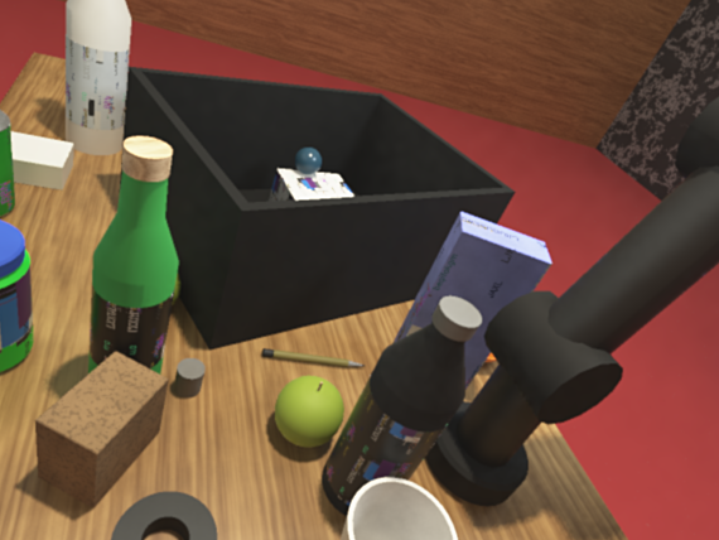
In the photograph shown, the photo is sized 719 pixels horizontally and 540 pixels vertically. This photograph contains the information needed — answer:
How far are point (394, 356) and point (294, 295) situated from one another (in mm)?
207

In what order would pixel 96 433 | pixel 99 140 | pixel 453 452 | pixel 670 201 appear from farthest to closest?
pixel 99 140 > pixel 453 452 > pixel 670 201 > pixel 96 433

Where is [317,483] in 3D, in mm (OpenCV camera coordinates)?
(-37, 185, 441)

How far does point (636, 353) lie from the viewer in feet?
7.117

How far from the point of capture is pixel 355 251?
0.556 m

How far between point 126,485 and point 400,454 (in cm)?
21.0

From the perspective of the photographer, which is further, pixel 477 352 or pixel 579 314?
pixel 477 352

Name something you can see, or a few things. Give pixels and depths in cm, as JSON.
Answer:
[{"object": "cap", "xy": [189, 377], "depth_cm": 45.0}, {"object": "bottle", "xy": [135, 263], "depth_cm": 35.8}]

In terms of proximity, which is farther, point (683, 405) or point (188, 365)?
point (683, 405)

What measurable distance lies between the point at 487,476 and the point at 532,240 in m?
0.226

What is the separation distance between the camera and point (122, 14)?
0.650 meters

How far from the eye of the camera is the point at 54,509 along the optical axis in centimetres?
35.7

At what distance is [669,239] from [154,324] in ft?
1.262

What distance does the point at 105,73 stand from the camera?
0.672 m

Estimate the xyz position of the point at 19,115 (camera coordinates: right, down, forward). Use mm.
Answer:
(-504, -229, 750)

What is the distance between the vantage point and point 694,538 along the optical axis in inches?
57.78

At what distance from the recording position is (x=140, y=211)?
34.4cm

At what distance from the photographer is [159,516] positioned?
0.359m
